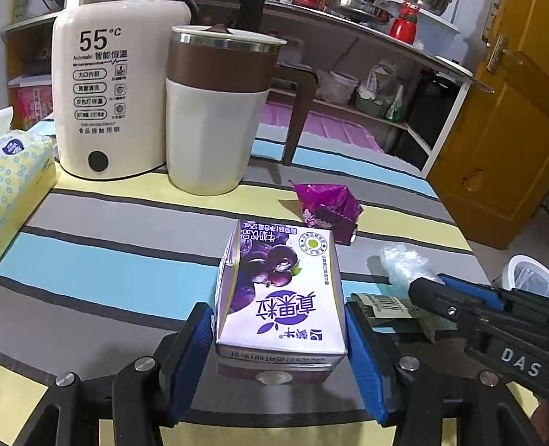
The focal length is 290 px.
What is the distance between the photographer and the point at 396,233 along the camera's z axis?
0.263m

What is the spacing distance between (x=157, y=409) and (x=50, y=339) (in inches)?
4.41

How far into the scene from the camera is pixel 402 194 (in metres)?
0.329

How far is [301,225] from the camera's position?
0.240 meters

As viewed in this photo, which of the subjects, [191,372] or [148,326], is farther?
[148,326]

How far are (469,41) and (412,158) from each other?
2.406 ft

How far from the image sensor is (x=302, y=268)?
0.124m

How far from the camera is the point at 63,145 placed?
205mm

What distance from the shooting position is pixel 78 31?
0.140 metres

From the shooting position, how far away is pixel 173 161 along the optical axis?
8.89 inches

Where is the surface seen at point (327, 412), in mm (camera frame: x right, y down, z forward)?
(28, 101, 126)

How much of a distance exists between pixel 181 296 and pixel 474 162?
130.4 centimetres

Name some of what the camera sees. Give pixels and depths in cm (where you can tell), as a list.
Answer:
- kettle (119, 86): 18.2 cm
- purple milk carton (282, 303): 10.9 cm
- yellow door (537, 95)

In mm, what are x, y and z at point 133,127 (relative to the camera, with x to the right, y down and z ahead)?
(-119, -81, 211)

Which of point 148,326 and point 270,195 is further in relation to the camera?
point 270,195

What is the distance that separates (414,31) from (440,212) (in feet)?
2.389

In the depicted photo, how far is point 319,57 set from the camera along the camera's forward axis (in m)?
1.090

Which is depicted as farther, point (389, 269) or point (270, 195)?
point (270, 195)
